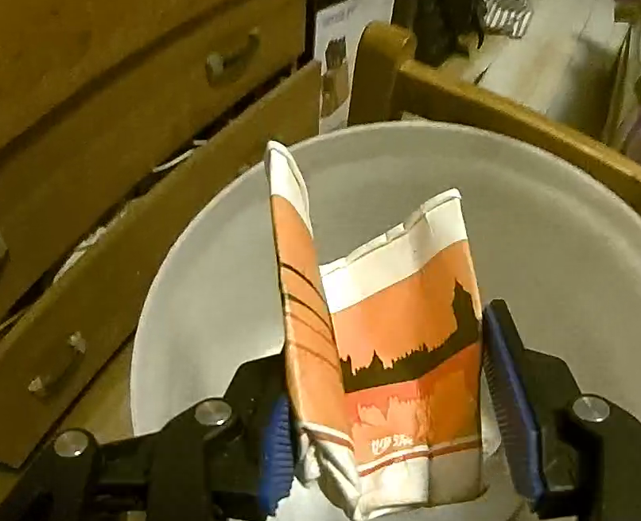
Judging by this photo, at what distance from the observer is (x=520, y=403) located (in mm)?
78

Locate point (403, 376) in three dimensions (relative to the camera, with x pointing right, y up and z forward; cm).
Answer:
(1.9, -2.8, 11.2)

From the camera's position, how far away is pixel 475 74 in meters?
1.068

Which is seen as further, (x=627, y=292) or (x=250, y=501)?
(x=627, y=292)

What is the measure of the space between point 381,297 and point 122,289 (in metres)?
0.555

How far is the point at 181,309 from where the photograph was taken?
18.7 centimetres

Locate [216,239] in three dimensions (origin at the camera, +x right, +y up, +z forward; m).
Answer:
(-0.043, 0.008, 0.201)

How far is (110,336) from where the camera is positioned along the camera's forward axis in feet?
2.035

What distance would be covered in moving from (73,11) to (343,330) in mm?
394

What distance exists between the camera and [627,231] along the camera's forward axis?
19.7 centimetres

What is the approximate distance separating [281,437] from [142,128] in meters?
0.516

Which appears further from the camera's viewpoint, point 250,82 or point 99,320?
point 250,82

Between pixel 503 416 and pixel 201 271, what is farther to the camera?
pixel 201 271

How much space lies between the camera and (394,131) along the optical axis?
227 millimetres

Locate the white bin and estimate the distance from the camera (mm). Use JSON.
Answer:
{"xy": [599, 234], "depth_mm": 210}

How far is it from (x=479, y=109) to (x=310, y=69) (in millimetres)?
516

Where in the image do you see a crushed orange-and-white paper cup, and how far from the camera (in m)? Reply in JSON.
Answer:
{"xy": [392, 361], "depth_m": 0.115}

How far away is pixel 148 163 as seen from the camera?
562 millimetres

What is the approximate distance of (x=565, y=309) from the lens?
0.796 feet
